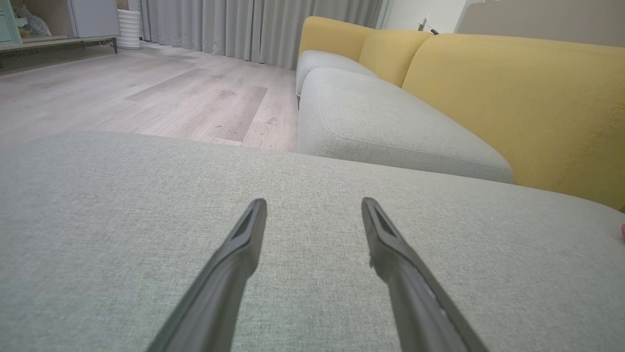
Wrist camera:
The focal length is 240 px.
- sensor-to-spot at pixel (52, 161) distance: 227 millimetres.
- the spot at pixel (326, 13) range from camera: 3010 millimetres.
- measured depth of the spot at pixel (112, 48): 2283 millimetres.
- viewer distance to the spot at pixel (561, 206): 363 millimetres.
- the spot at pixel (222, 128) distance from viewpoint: 1239 millimetres.
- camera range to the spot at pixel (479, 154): 613 millimetres.
